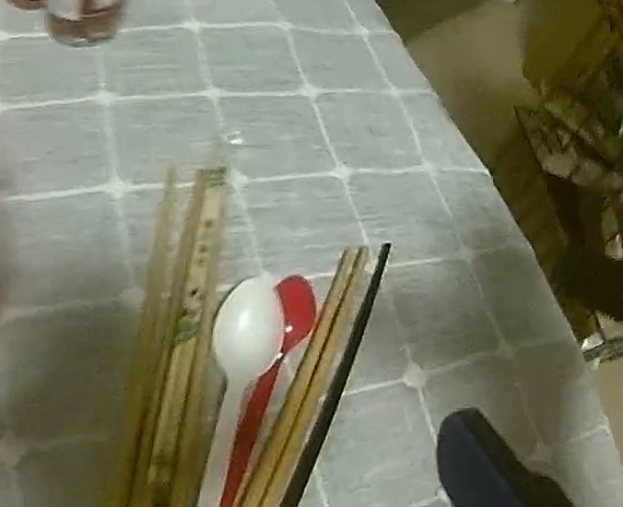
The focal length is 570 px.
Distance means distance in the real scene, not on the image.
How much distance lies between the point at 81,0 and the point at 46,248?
0.546 feet

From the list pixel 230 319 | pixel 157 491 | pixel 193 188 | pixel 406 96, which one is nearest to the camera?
pixel 157 491

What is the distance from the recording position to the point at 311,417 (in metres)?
0.281

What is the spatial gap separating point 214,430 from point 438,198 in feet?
0.724

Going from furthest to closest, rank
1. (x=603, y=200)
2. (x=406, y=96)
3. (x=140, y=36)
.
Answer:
(x=603, y=200), (x=406, y=96), (x=140, y=36)

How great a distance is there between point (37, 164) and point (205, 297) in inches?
5.00

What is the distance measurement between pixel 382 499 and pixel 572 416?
148 millimetres

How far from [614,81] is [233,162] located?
1.410ft

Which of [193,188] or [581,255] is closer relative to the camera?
[581,255]

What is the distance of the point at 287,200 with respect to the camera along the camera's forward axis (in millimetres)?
344

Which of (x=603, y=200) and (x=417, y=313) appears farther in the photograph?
(x=603, y=200)

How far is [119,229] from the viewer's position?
297mm

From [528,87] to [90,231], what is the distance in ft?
3.490

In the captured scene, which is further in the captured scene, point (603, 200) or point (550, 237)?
point (550, 237)

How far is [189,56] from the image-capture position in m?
0.377

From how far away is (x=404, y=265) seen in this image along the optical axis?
1.145ft

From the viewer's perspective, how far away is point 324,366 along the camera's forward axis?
29.8 centimetres

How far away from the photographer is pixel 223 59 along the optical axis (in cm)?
38.6

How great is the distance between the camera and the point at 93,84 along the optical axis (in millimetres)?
339

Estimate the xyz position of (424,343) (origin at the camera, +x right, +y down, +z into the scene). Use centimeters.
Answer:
(6.7, 5.2, 32.6)

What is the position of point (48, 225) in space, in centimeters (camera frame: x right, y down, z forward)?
(-14.2, -1.6, 28.3)

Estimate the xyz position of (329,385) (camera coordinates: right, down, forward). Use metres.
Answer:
(0.011, 0.069, 0.294)

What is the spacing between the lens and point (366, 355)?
0.310 meters
